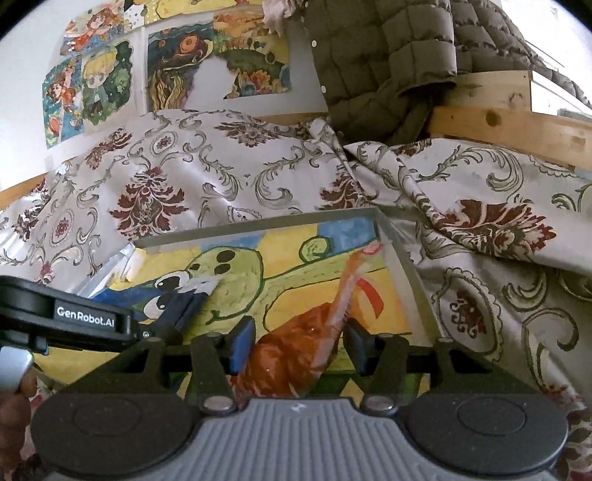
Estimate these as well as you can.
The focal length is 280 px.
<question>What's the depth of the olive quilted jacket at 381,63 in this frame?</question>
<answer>18.4 inches</answer>
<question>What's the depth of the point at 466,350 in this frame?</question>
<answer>2.9 inches</answer>
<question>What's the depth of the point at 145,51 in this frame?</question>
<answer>27.0 inches</answer>
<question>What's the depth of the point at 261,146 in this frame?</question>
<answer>19.5 inches</answer>
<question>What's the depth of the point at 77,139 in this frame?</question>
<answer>30.5 inches</answer>
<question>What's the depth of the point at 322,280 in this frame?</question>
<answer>10.4 inches</answer>
